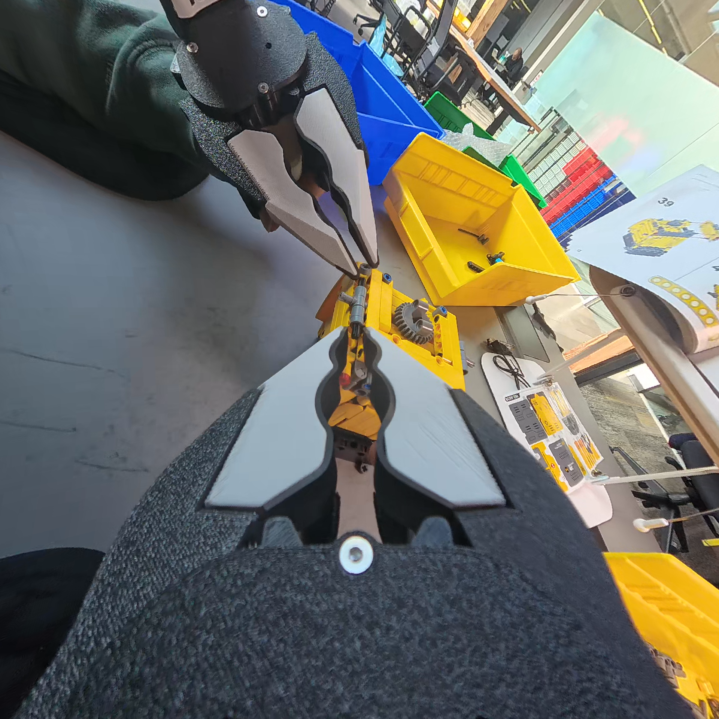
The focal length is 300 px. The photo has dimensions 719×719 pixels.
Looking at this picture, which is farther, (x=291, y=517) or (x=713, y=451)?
(x=713, y=451)

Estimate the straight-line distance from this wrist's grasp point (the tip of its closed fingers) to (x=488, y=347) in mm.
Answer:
341

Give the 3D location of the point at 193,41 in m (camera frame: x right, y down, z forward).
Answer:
(-0.090, -0.173, 0.164)

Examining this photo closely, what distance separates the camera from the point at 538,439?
373 millimetres

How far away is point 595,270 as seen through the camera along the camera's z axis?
12.82 inches

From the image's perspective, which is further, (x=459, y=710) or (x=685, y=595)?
(x=685, y=595)

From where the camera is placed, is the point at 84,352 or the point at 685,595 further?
the point at 685,595

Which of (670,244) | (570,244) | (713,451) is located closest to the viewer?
(713,451)

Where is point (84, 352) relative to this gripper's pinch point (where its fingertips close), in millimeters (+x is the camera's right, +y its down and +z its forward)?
(-162, 11, 25)

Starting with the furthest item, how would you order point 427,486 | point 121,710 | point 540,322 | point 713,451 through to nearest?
point 540,322
point 713,451
point 427,486
point 121,710

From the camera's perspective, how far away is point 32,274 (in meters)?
0.182

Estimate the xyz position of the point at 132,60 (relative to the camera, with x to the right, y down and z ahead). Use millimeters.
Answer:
(-154, -203, 205)

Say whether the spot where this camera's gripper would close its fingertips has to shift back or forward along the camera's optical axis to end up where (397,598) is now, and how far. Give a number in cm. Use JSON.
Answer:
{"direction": "back", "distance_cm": 10.6}

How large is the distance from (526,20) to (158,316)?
25.518 ft

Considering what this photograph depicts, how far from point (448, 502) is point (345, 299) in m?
0.124

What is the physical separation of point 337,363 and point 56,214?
0.244m

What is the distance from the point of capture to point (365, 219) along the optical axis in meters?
0.174

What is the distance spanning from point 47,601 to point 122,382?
0.104 meters

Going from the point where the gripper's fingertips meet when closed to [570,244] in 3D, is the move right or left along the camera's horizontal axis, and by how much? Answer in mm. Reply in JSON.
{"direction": "right", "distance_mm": 231}

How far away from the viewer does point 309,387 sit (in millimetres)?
95

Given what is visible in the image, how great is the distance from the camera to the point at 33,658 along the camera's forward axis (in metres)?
0.108

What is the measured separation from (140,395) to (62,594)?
96mm

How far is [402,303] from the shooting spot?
189 mm

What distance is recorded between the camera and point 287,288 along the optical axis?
287mm

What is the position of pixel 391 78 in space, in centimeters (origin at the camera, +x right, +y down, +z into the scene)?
(5.3, -46.2, 49.5)

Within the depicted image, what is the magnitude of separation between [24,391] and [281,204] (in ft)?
0.545

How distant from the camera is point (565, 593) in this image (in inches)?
1.98
